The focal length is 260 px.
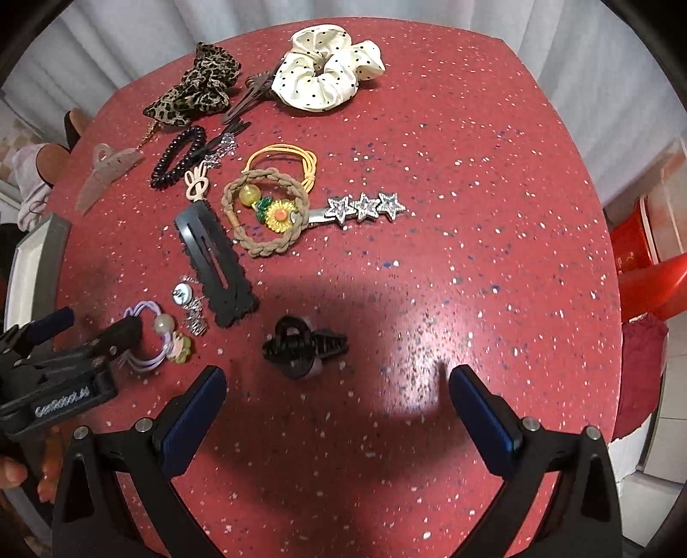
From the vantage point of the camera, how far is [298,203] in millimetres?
131

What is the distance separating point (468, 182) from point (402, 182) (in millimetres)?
45

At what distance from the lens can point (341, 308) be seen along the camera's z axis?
13.5 centimetres

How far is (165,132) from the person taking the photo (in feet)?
0.630

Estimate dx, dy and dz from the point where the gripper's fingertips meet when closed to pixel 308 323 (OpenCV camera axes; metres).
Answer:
(-0.016, -0.021, 0.005)

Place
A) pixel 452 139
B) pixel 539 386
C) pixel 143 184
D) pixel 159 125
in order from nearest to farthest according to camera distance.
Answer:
1. pixel 539 386
2. pixel 452 139
3. pixel 143 184
4. pixel 159 125

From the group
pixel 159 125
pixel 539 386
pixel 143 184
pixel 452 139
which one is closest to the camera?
pixel 539 386

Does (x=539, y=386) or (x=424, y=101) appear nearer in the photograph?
(x=539, y=386)

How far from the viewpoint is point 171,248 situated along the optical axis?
15.5 centimetres

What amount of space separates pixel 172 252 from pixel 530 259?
0.762ft

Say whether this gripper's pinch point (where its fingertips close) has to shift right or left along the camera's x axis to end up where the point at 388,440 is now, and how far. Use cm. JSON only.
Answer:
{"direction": "right", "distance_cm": 2.5}

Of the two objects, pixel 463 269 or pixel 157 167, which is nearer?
pixel 463 269

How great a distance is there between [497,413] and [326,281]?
0.102 metres

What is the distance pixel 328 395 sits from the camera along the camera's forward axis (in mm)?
126

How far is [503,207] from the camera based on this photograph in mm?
139

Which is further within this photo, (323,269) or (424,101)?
(424,101)

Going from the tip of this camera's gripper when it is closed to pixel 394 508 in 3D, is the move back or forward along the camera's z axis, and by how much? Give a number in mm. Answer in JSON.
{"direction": "back", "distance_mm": 22}

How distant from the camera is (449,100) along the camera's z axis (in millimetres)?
164

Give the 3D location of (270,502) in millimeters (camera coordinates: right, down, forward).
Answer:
(-38, 121, 114)

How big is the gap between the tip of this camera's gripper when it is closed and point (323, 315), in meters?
0.027

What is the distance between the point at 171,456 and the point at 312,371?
0.070 metres

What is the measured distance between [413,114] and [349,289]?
0.145 m

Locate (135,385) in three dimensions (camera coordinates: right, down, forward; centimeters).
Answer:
(-14.1, 6.4, 13.7)

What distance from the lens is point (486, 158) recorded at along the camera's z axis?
0.148 m

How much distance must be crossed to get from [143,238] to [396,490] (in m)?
0.240

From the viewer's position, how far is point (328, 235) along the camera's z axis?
144mm

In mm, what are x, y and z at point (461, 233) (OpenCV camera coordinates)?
(71, -34, 137)
